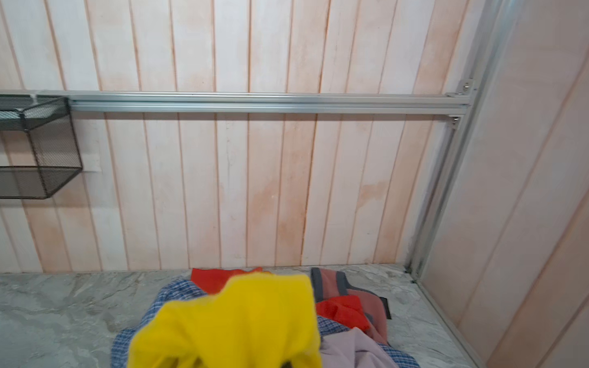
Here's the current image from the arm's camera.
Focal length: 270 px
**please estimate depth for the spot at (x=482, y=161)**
~58.7 centimeters

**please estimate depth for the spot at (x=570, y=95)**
~45.7 centimeters

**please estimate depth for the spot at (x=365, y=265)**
~70.8 centimeters

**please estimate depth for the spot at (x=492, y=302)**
~58.5 centimeters

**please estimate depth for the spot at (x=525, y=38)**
~50.3 centimeters

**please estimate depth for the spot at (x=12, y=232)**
~51.9 centimeters

